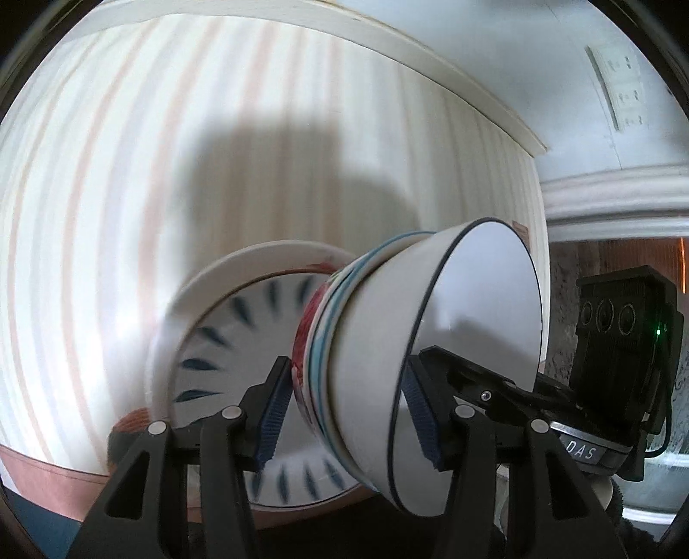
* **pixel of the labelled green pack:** No labelled green pack in view.
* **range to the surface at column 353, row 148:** 8.3 inches.
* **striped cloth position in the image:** column 128, row 193
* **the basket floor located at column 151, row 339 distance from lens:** Basket floor not visible.
